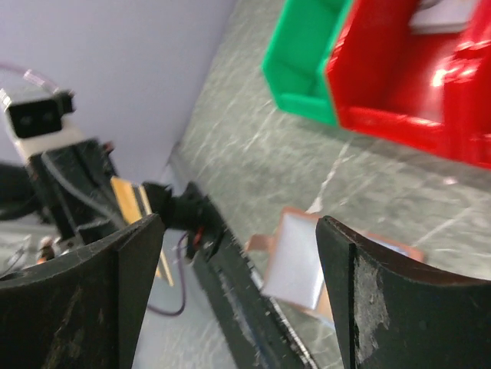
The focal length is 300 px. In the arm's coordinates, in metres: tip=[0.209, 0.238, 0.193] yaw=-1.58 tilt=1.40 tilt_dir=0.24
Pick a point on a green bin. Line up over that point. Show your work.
Green bin: pixel (309, 26)
Going straight down, the gripper lands at: (428, 252)
Gap right in the image ≈ -0.063 m
Gap up in the image ≈ 0.283 m
Image right, in the arm's axes = (cos(yaw), sin(yaw)) = (cos(-1.58), sin(-1.58)) = (-0.009, -1.000)
Image up, in the arm's axes = (-sin(yaw), cos(yaw)) = (1.000, -0.009)
Move = gap right × image right + gap up × image up = -0.063 × (-0.009, -1.000) + 0.283 × (1.000, -0.009) = (0.284, 0.060) m
Target = tip + move = (0.209, 0.238) + (0.284, 0.060) = (0.493, 0.298) m
Distance to move = √(0.284² + 0.060²) = 0.290 m
Lined up to begin with (within 0.02 m)? 0.290 ≥ 0.02, so no
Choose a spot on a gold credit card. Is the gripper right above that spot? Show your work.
Gold credit card: pixel (132, 197)
Going straight down, the gripper lands at: (428, 252)
Gap right in the image ≈ -0.101 m
Gap up in the image ≈ 0.032 m
Image right, in the arm's axes = (cos(yaw), sin(yaw)) = (cos(-1.58), sin(-1.58)) = (-0.009, -1.000)
Image up, in the arm's axes = (-sin(yaw), cos(yaw)) = (1.000, -0.009)
Move = gap right × image right + gap up × image up = -0.101 × (-0.009, -1.000) + 0.032 × (1.000, -0.009) = (0.033, 0.101) m
Target = tip + move = (0.209, 0.238) + (0.033, 0.101) = (0.242, 0.339) m
Distance to move = √(0.033² + 0.101²) = 0.106 m
Lined up (within 0.02 m)? 0.106 ≥ 0.02, so no
